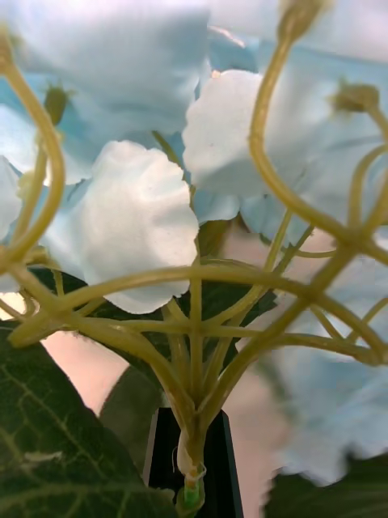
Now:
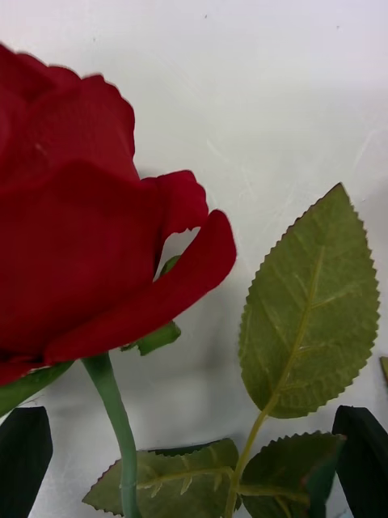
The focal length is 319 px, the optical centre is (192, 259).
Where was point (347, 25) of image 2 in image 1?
out of view
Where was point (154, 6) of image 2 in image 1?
out of view
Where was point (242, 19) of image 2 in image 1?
out of view
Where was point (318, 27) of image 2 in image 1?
out of view
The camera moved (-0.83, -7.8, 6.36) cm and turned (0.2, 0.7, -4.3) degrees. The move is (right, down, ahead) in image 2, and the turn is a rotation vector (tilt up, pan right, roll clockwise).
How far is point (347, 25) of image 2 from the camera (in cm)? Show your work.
Match in image 1: out of view, so can't triangulate
Estimated depth: about 14.6 cm
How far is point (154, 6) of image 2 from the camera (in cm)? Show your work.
Match in image 1: out of view, so can't triangulate
Estimated depth: about 13.4 cm
